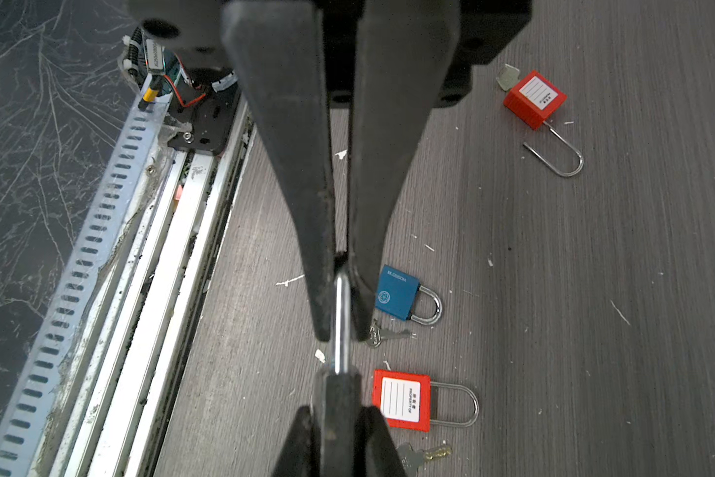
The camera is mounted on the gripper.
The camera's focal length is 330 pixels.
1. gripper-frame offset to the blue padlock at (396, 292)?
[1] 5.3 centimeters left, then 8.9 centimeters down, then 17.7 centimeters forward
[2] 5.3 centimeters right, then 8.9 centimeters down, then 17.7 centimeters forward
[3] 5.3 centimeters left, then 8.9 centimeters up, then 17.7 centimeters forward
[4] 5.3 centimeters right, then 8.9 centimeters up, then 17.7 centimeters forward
2
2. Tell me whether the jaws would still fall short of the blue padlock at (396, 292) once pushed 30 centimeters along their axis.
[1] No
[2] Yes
1
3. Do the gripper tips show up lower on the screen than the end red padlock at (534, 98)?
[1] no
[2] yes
2
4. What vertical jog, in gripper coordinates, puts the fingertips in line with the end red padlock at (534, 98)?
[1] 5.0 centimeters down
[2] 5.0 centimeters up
2
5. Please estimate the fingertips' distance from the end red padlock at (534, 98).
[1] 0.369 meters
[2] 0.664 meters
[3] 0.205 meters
1
